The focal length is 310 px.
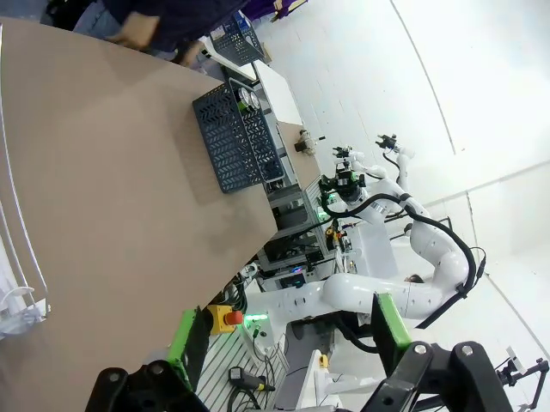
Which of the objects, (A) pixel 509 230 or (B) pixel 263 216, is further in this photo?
(A) pixel 509 230

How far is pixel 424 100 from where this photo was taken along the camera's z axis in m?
3.409

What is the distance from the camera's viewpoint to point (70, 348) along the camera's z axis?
30.3cm

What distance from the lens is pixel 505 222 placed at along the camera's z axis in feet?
10.751

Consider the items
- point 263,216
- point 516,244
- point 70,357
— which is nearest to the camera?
point 70,357

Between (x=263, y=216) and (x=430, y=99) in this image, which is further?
(x=430, y=99)

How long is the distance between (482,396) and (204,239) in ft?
2.154

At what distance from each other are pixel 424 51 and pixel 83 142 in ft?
13.500

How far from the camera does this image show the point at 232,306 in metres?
0.849

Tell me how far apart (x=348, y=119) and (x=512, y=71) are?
237.6 cm

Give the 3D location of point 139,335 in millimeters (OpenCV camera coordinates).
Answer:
(-218, 174, 425)

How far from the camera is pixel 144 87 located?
1.980ft

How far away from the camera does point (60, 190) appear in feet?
1.171

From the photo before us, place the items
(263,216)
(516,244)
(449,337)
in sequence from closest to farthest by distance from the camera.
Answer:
(263,216), (449,337), (516,244)

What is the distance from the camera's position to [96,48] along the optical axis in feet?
1.535

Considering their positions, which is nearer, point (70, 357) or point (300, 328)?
point (70, 357)

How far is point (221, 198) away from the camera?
82.0 cm

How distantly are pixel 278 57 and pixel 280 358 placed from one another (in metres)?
4.001

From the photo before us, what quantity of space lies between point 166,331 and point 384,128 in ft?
12.395

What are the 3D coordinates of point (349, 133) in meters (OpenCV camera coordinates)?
(0.881, -1.150, 3.830)

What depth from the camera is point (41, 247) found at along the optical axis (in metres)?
0.309

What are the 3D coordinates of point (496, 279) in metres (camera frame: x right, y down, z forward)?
(2.543, 0.674, 3.022)

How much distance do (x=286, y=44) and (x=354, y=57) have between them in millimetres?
985
